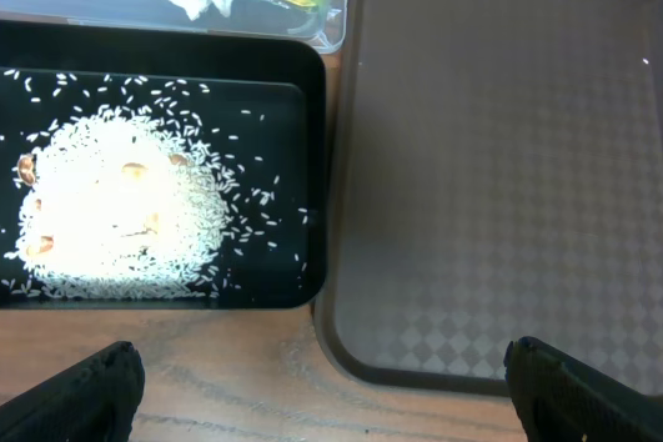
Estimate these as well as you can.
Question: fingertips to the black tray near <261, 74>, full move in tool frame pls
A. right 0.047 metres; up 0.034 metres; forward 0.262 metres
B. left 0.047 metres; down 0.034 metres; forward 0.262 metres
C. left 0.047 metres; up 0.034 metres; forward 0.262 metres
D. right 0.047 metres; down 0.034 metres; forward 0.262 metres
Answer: C

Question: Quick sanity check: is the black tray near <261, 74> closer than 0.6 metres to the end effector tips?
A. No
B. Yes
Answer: B

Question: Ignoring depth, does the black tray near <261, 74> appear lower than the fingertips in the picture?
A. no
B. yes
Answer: A

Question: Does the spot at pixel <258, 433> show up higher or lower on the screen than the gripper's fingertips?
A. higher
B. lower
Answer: B

